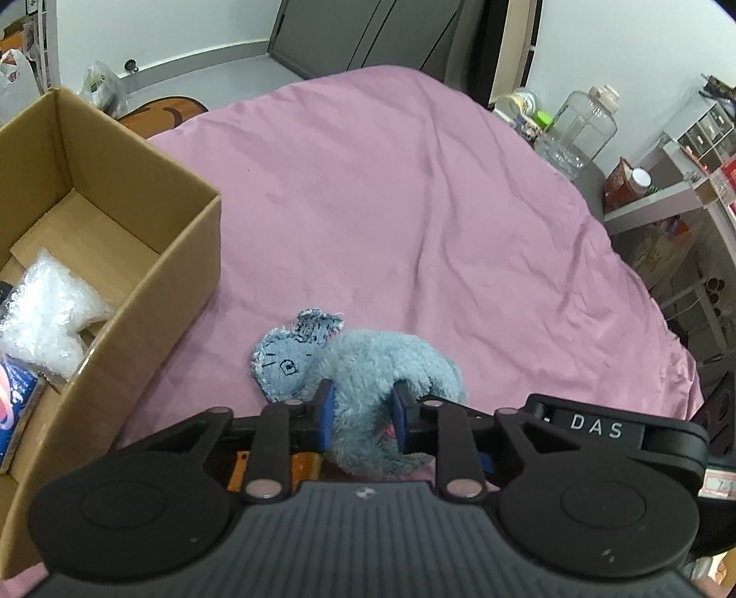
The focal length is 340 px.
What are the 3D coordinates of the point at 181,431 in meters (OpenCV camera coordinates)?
(-0.051, 0.035, 0.081)

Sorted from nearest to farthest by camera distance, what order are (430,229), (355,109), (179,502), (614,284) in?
(179,502)
(430,229)
(355,109)
(614,284)

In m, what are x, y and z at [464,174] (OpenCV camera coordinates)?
(0.110, -0.145, 0.344)

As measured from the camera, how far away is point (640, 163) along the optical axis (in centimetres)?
64.5

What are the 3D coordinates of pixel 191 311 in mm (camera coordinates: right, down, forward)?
(-92, 2, 166)

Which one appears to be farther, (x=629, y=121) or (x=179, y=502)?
(x=629, y=121)

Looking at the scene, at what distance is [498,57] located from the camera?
0.491 metres

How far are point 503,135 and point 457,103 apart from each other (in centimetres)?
8.2

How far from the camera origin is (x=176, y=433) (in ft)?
0.261

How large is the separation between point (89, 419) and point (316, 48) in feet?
4.672

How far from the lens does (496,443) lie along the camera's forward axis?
87 millimetres

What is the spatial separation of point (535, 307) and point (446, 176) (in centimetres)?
15.9

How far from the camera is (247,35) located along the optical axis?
1.003 meters

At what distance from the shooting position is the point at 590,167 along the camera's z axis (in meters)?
0.709

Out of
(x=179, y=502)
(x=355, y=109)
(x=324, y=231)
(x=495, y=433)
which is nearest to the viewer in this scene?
(x=179, y=502)

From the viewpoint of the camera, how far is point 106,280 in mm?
170

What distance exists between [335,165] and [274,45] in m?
1.364

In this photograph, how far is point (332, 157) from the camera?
0.292m

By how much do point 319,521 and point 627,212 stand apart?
29.71 inches

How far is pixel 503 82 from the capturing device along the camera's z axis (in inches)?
23.61

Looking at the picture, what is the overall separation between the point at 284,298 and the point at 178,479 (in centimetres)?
16.7

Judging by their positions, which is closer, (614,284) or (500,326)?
(500,326)
